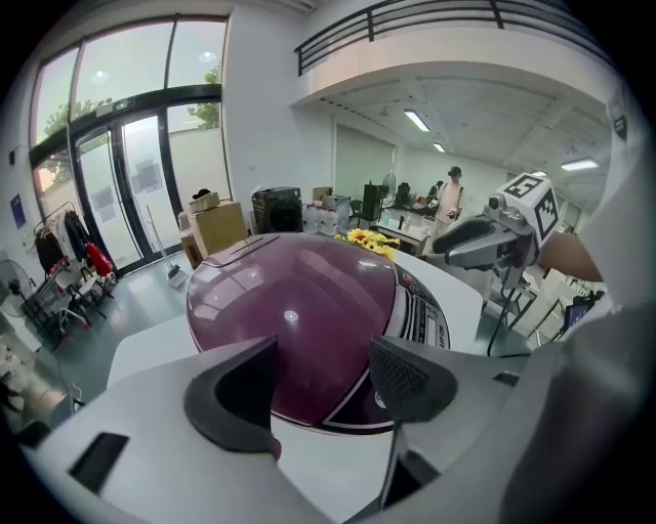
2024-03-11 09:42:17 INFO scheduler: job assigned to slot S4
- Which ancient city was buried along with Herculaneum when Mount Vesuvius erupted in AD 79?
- Pompeii
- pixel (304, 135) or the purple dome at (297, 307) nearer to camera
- the purple dome at (297, 307)
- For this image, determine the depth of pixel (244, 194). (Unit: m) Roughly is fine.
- 2.5 m
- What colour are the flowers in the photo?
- Yellow
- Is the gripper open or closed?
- Open
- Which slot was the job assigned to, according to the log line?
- S4
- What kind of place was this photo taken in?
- It is a bright indoor room with white walls, tall windows and a balcony above.
